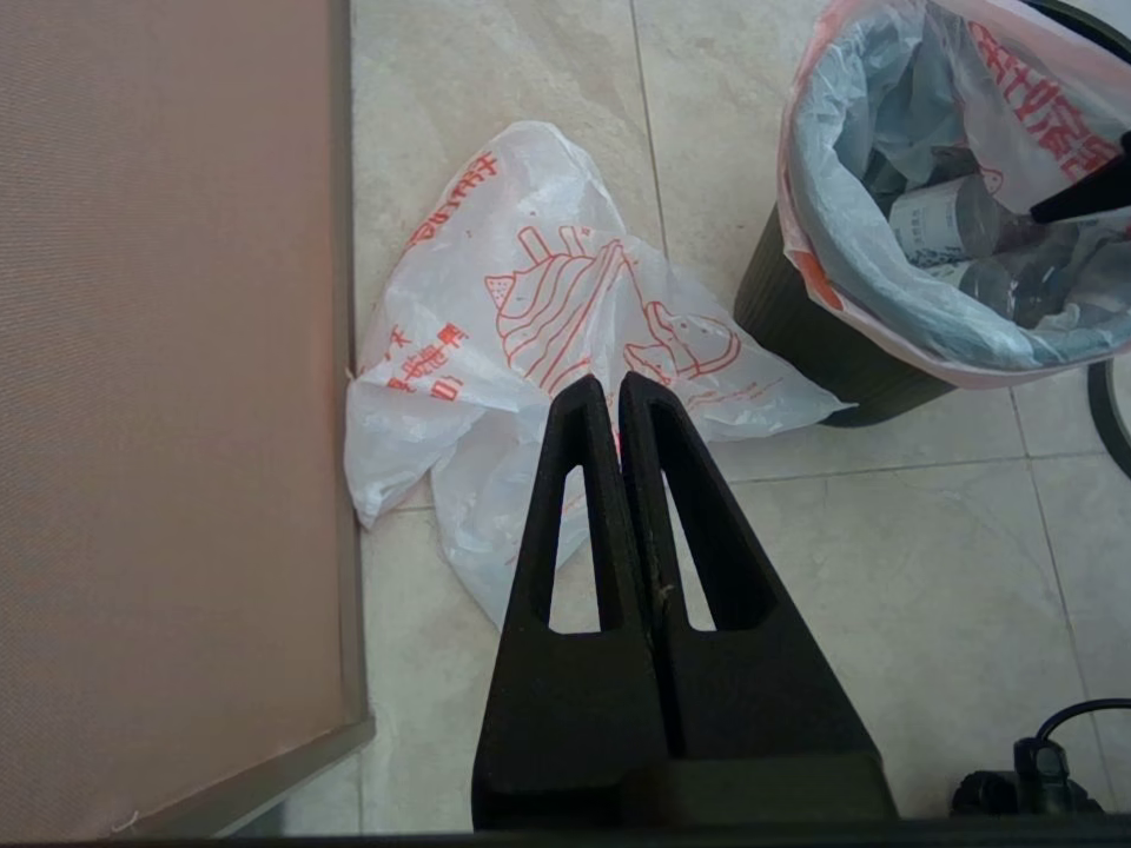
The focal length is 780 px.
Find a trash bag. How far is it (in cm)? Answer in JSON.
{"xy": [535, 302], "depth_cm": 66.7}
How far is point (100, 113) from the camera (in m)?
0.361
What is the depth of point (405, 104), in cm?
81.0
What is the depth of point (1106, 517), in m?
0.687
